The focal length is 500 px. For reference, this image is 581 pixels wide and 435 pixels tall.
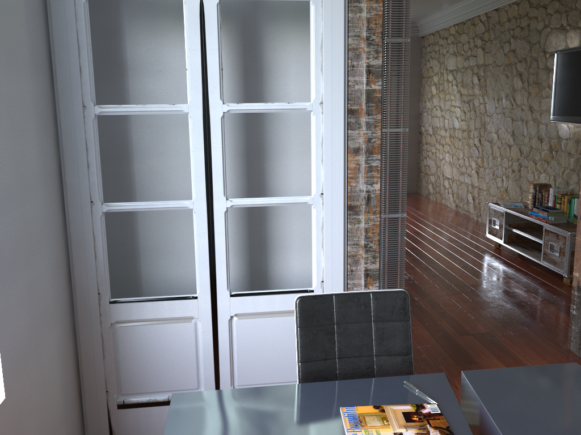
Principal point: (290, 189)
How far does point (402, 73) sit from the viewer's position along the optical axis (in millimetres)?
2244

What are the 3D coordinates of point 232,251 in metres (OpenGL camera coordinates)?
(-0.31, -0.33, -2.70)

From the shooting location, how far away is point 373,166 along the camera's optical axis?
2.33 m

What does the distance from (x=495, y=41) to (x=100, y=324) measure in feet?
19.4

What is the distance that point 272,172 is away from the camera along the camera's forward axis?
8.70 feet

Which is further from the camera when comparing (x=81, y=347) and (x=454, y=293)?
(x=454, y=293)

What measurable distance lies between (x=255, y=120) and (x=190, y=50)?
0.55 m

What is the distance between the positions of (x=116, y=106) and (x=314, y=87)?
871 millimetres

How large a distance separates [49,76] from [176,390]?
155cm

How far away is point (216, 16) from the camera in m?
2.16

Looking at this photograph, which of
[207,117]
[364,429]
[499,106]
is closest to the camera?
[364,429]

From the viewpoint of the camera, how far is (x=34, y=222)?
1.90 metres

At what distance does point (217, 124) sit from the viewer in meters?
2.23

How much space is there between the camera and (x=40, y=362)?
1.91 meters

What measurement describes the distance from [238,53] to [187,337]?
142 centimetres

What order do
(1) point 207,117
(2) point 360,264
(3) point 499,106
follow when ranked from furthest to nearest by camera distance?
(3) point 499,106 > (2) point 360,264 > (1) point 207,117

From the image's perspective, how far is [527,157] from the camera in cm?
579

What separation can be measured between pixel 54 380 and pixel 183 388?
2.00ft

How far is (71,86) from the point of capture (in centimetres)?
212

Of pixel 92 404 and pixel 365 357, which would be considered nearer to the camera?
pixel 365 357

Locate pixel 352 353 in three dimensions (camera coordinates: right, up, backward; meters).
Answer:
(0.23, -0.60, -1.83)

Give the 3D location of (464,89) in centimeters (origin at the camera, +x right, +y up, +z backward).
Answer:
(252, 144, -727)

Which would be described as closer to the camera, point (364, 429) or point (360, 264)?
point (364, 429)
